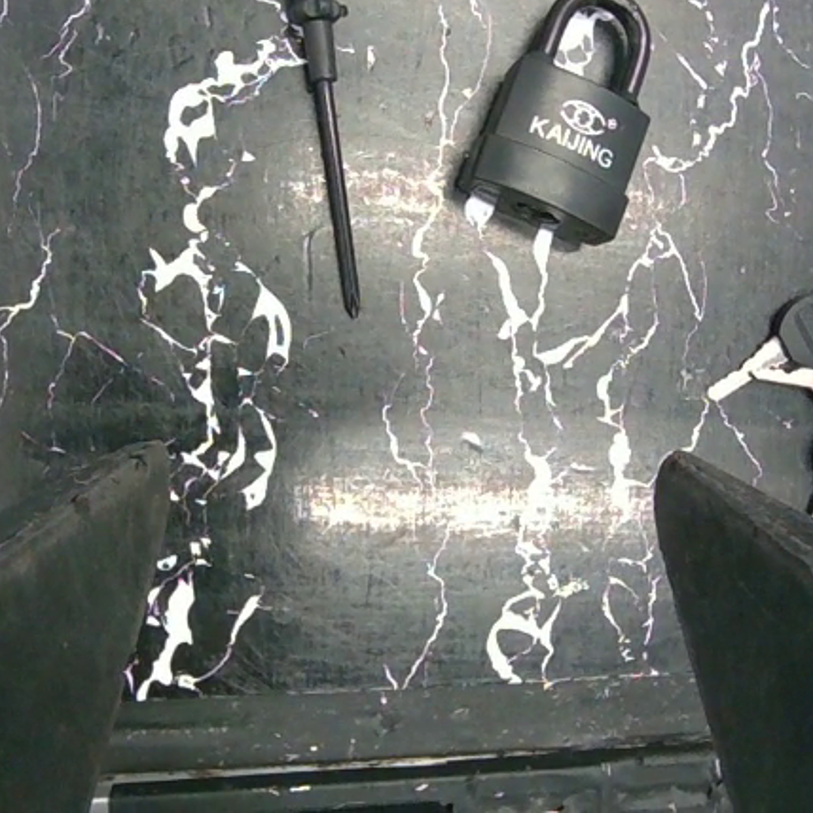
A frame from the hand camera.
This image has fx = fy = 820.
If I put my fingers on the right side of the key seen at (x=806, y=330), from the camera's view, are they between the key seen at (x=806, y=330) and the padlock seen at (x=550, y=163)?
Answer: no
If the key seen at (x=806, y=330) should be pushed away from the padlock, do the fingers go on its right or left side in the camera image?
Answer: left
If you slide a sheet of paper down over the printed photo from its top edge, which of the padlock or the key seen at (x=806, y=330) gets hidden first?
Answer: the padlock
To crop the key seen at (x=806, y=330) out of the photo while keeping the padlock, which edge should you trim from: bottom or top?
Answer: bottom
